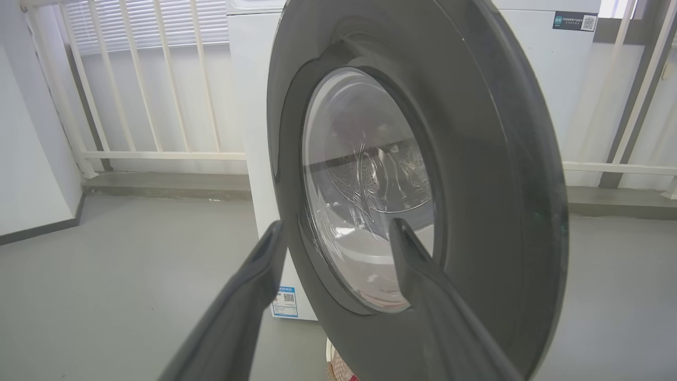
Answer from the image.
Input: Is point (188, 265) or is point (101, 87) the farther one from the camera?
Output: point (101, 87)
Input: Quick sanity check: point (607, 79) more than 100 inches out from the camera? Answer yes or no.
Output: No.
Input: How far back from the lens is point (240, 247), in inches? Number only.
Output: 39.0
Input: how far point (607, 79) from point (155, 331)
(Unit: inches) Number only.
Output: 79.4
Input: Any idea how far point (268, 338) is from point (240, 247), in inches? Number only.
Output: 16.5
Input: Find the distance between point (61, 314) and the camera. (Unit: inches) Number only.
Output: 27.9
